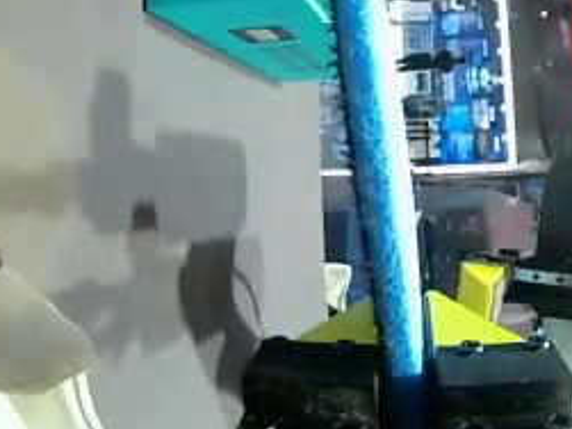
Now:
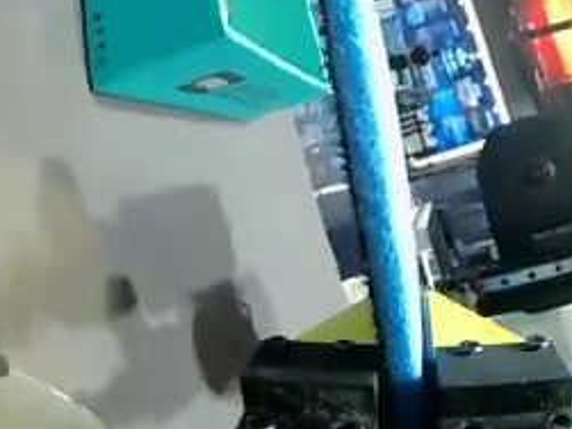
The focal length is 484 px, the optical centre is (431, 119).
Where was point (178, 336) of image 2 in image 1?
[167, 277]
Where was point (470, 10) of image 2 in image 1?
[505, 34]
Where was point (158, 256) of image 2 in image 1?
[167, 192]
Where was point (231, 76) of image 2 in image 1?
[283, 32]
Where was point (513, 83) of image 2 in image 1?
[528, 115]
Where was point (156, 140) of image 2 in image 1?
[192, 77]
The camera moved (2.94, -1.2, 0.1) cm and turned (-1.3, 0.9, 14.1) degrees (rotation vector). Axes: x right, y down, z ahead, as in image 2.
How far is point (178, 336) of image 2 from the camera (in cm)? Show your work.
Same point in image 1: (167, 277)
Lens distortion: too large to triangulate
Estimated depth ~ 35.4 cm
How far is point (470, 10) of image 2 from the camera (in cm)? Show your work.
Same point in image 1: (505, 34)
Lens distortion: small
Without the rotation = (505, 34) rotated by (1.3, -0.9, -14.1) degrees = (473, 8)
Parallax in x = 473 - 470 = 3 px, too small to triangulate
Estimated depth ~ 652.6 cm
